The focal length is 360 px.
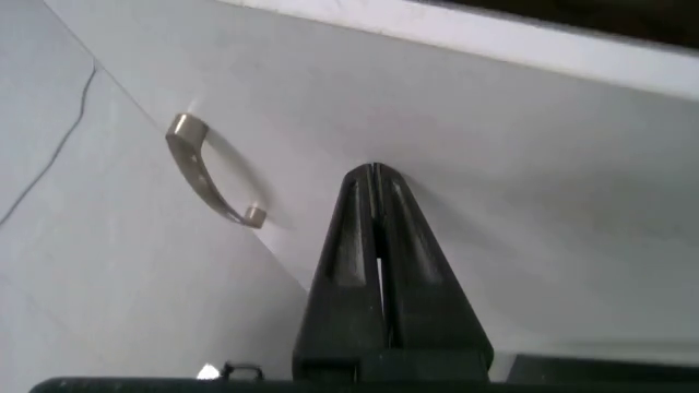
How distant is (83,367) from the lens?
792mm

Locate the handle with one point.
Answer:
[198,175]

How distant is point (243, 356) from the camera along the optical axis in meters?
0.786
